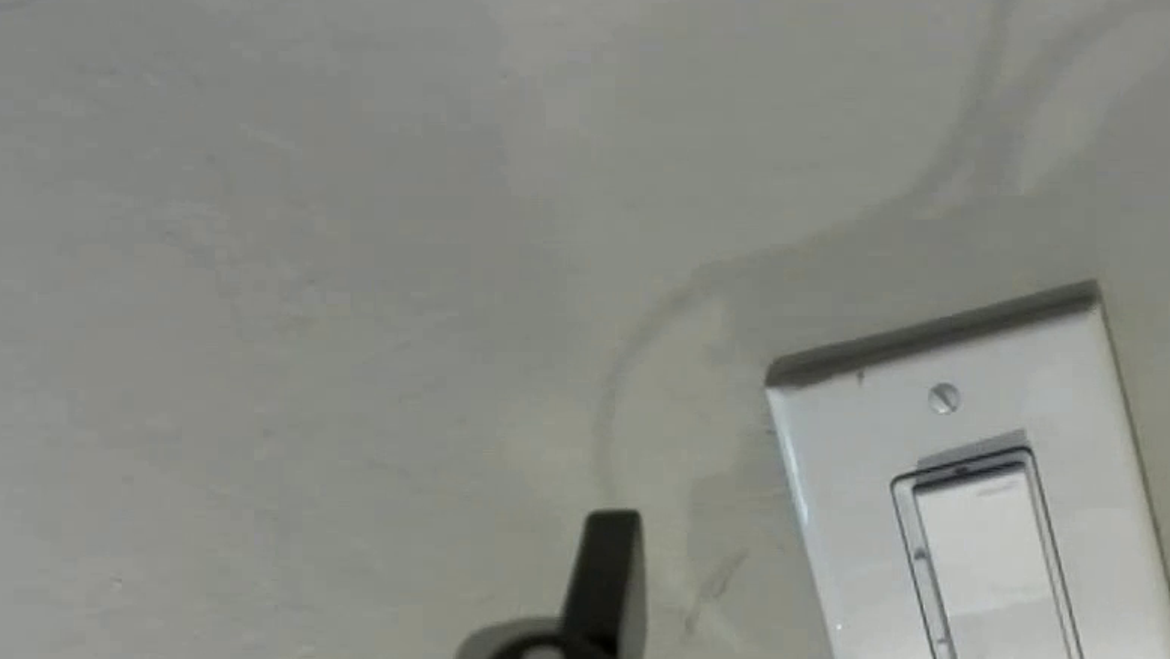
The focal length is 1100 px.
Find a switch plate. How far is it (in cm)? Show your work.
Location: (952, 423)
Opposite edges: (823, 612), (1154, 531)
Span in the image = √((1154 - 823)² + (612 - 531)²) = 341 px
Physical span ≈ 7.9 cm
Depth = focal length × physical span / span in the image = 1100 × 7.9 / 341 = 25.5 cm
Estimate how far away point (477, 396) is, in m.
0.274
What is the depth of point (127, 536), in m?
0.286
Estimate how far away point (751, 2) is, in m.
0.256
